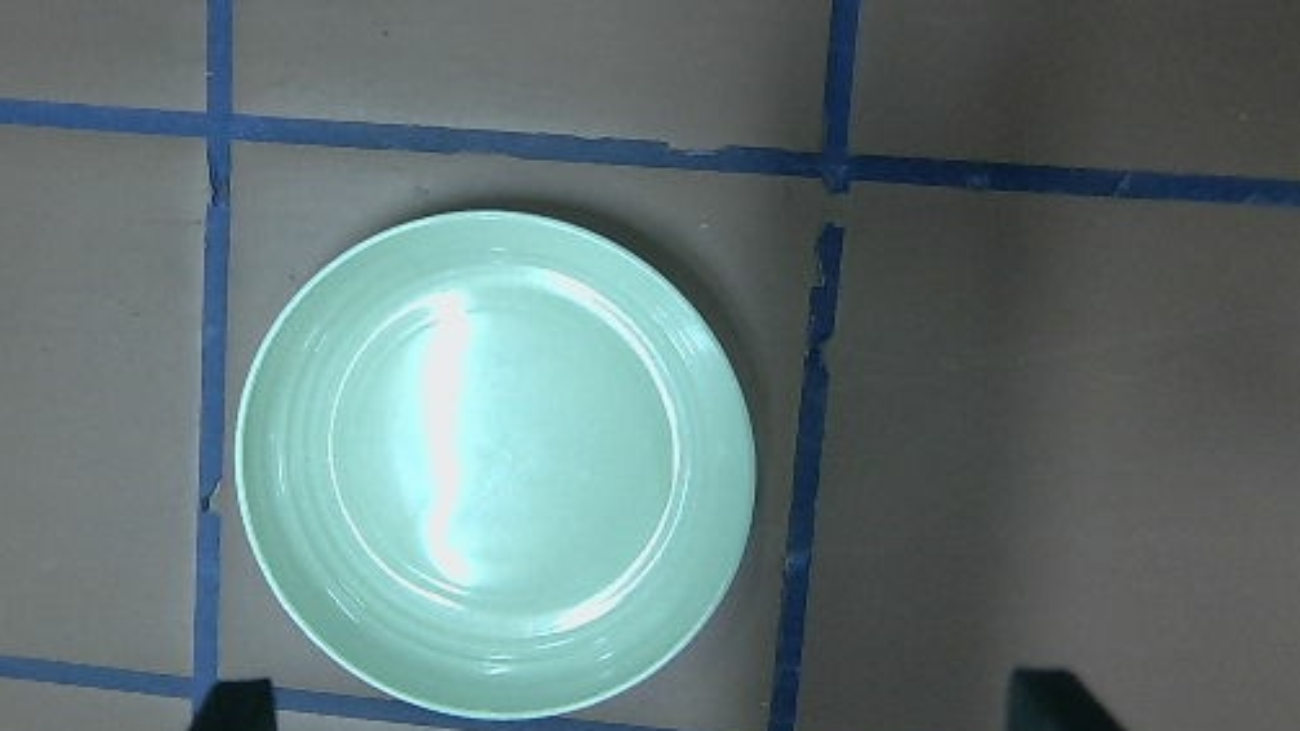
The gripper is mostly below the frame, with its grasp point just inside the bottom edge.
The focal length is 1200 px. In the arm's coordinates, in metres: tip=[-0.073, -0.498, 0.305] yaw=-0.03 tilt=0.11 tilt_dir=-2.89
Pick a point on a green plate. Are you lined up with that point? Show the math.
Green plate: at (494, 463)
Where the gripper would land: (653, 314)
Error right in the image ≈ -0.063 m
Error up in the image ≈ -0.063 m
Image right, in the arm's axes = (cos(yaw), sin(yaw)) = (cos(-0.03), sin(-0.03)) = (1.000, -0.030)
Image up, in the arm's axes = (-sin(yaw), cos(yaw)) = (0.030, 1.000)
Move = error right × image right + error up × image up = -0.063 × (1.000, -0.030) + (-0.063) × (0.030, 1.000) = (-0.065, -0.061) m
Target = tip + move = (-0.073, -0.498) + (-0.065, -0.061) = (-0.138, -0.559) m
Length of the move = √((-0.065)² + (-0.061)²) = 0.089 m
Lined up (within 0.02 m)? 0.089 ≥ 0.02, so no
